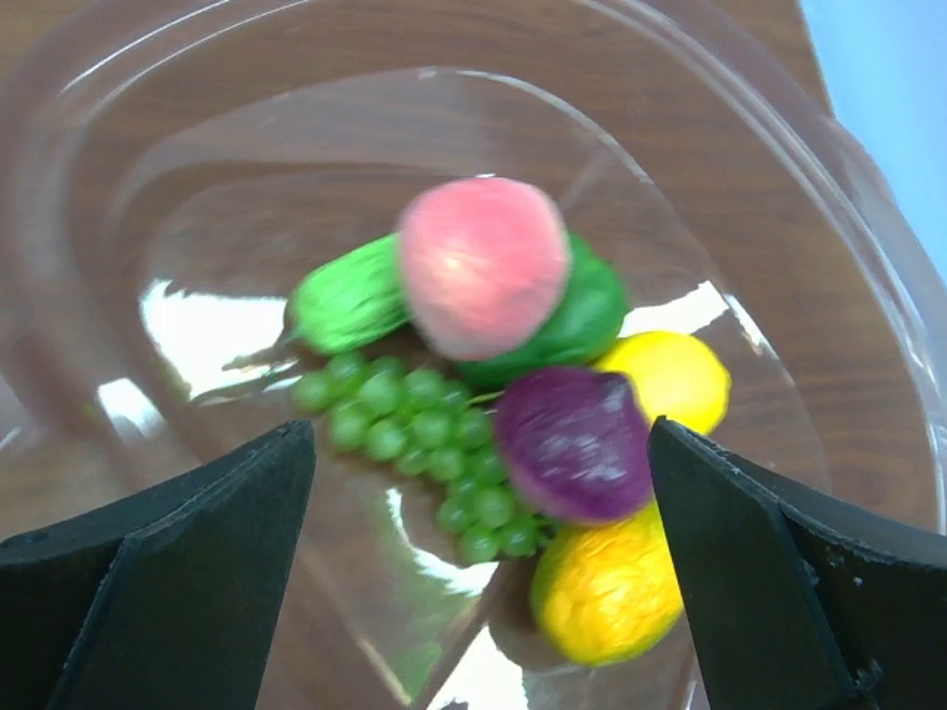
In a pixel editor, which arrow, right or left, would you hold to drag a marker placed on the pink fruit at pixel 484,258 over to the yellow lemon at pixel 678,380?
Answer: right
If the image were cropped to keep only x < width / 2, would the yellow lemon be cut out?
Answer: yes
